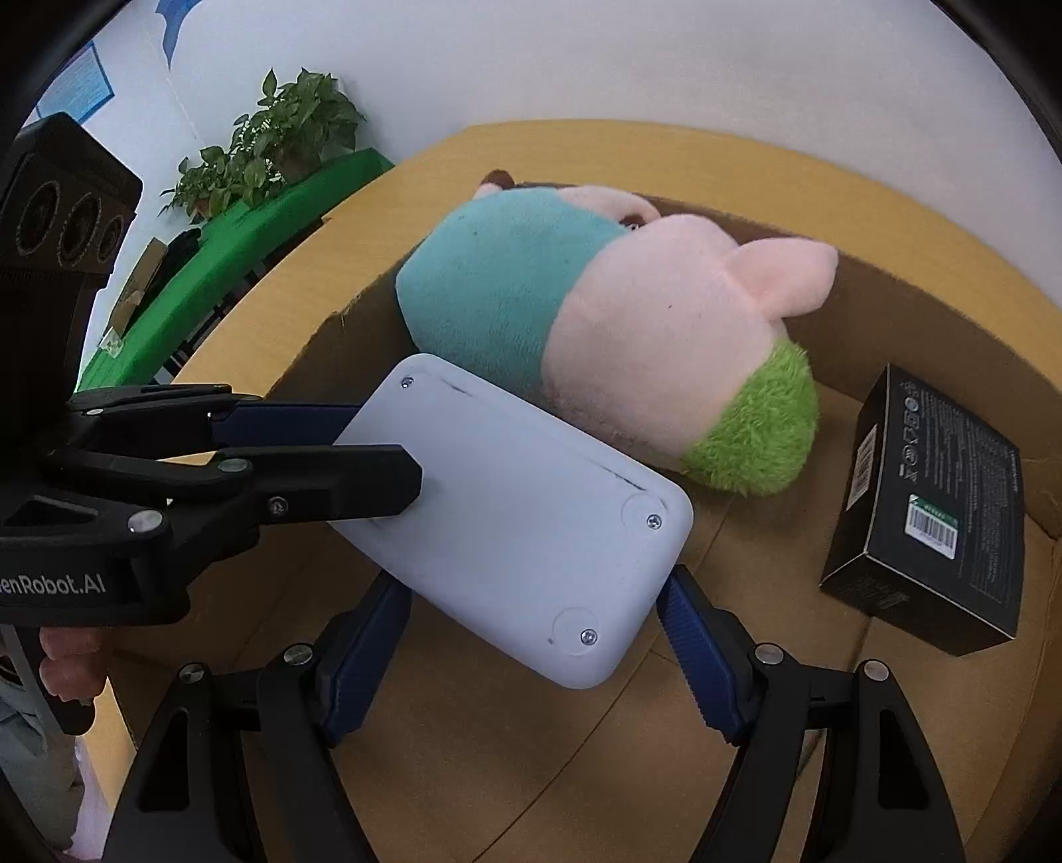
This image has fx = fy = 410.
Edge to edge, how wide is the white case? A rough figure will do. 6 cm.
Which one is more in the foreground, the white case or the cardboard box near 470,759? The white case.
